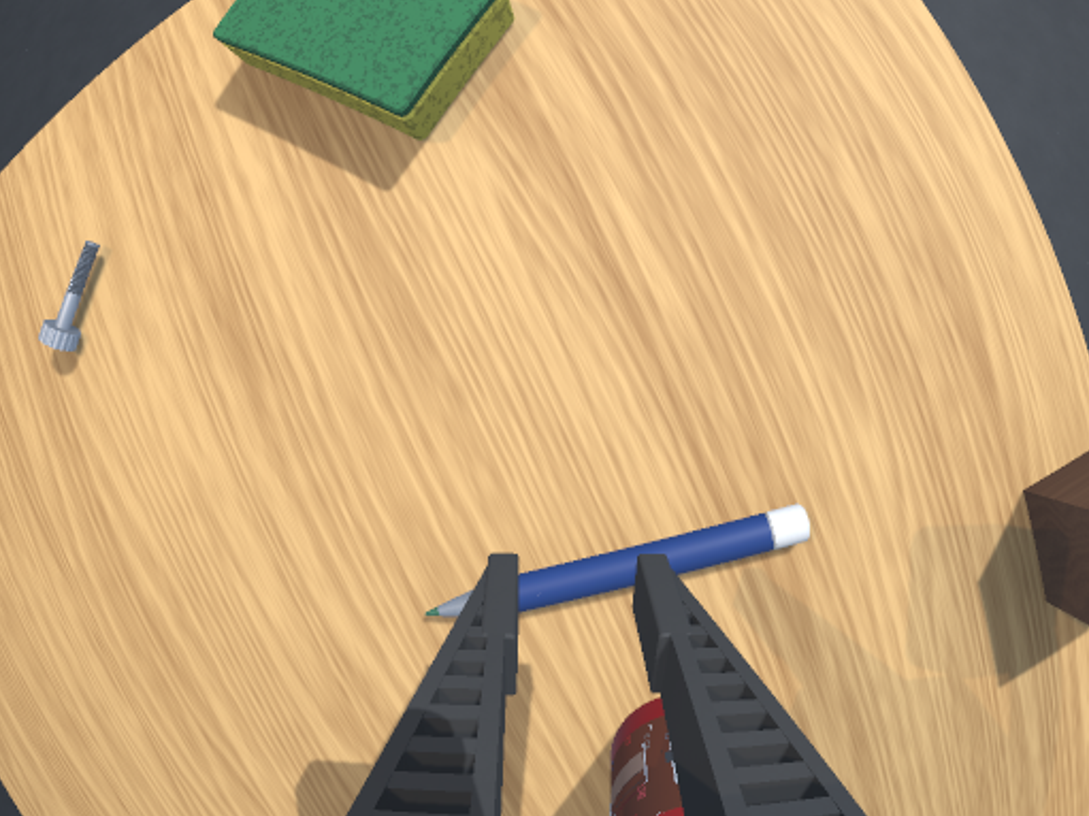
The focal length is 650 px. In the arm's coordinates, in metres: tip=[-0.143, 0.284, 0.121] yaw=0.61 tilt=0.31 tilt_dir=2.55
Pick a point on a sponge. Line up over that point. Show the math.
Sponge: pixel (369, 24)
Spot straight below the gripper: (588, 506)
Gap right in the picture ≈ -0.071 m
Gap up in the picture ≈ 0.168 m
Picture right, in the arm's axes = (cos(yaw), sin(yaw)) = (cos(0.61), sin(0.61)) = (0.820, 0.573)
Picture up, in the arm's axes = (-sin(yaw), cos(yaw)) = (-0.573, 0.820)
Move = gap right · picture right + gap up · picture up = -0.071 · (0.820, 0.573) + 0.168 · (-0.573, 0.820) = (-0.154, 0.097) m
Goal = tip + move = (-0.143, 0.284) + (-0.154, 0.097) = (-0.297, 0.381) m
Distance to move = √((-0.154)² + 0.097²) = 0.182 m
Lined up to begin with (within 0.02 m)? 0.182 ≥ 0.02, so no
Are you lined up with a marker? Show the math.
Marker: pixel (678, 550)
Spot straight below the gripper: (588, 506)
Gap right in the picture ≈ 0.031 m
Gap up in the picture ≈ -0.012 m
Picture right, in the arm's axes = (cos(yaw), sin(yaw)) = (cos(0.61), sin(0.61)) = (0.820, 0.573)
Picture up, in the arm's axes = (-sin(yaw), cos(yaw)) = (-0.573, 0.820)
Move = gap right · picture right + gap up · picture up = 0.031 · (0.820, 0.573) + (-0.012) · (-0.573, 0.820) = (0.032, 0.008) m
Goal = tip + move = (-0.143, 0.284) + (0.032, 0.008) = (-0.111, 0.292) m
Distance to move = √(0.032² + 0.008²) = 0.033 m
Lined up (within 0.02 m)? 0.033 ≥ 0.02, so no
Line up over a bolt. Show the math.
Bolt: pixel (64, 327)
Spot straight below the gripper: (588, 506)
Gap right in the picture ≈ -0.220 m
Gap up in the picture ≈ 0.076 m
Picture right, in the arm's axes = (cos(yaw), sin(yaw)) = (cos(0.61), sin(0.61)) = (0.820, 0.573)
Picture up, in the arm's axes = (-sin(yaw), cos(yaw)) = (-0.573, 0.820)
Move = gap right · picture right + gap up · picture up = -0.220 · (0.820, 0.573) + 0.076 · (-0.573, 0.820) = (-0.224, -0.064) m
Goal = tip + move = (-0.143, 0.284) + (-0.224, -0.064) = (-0.367, 0.220) m
Distance to move = √((-0.224)² + (-0.064)²) = 0.233 m
Lined up to begin with (within 0.02 m)? 0.233 ≥ 0.02, so no
